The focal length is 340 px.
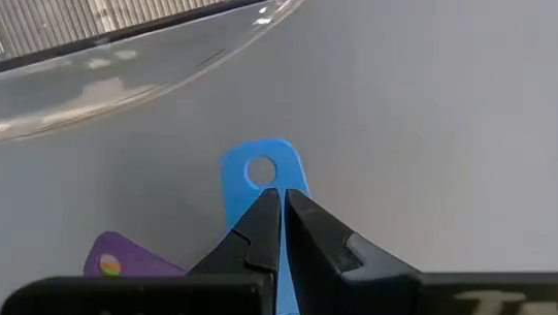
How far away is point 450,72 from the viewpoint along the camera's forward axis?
0.676 ft

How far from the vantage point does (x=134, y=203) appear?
0.187 m

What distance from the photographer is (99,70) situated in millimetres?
168

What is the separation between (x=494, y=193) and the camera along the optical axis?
22.9cm

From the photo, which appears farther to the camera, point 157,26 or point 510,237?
point 510,237

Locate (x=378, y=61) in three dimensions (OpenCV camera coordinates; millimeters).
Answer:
(57, -55, 196)

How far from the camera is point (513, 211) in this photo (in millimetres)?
235

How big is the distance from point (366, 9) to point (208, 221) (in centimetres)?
15.1

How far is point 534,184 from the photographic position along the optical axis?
0.766ft

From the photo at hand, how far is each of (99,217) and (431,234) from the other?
207mm

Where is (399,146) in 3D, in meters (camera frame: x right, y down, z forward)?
(0.073, -0.007, 0.210)

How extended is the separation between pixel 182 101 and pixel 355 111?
3.92 inches

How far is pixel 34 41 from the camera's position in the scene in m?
0.158

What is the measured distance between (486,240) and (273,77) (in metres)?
0.181

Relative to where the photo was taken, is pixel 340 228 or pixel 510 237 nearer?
pixel 340 228

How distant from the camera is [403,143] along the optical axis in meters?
0.210

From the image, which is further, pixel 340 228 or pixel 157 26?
pixel 157 26

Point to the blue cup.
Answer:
(261, 177)
